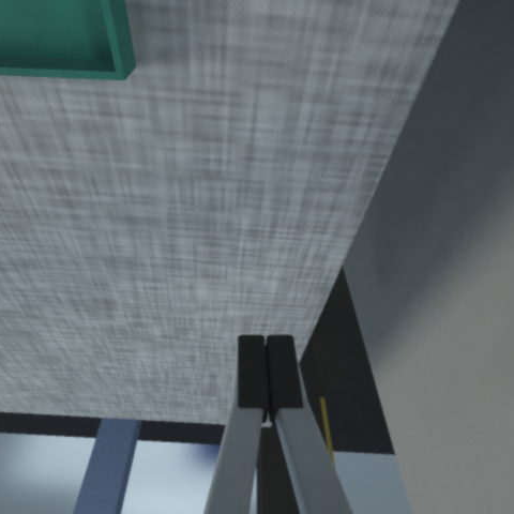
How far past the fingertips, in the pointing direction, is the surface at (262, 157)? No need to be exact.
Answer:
approx. 137 millimeters
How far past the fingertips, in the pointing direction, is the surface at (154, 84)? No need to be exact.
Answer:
approx. 138 millimeters
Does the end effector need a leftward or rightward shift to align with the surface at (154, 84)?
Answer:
left
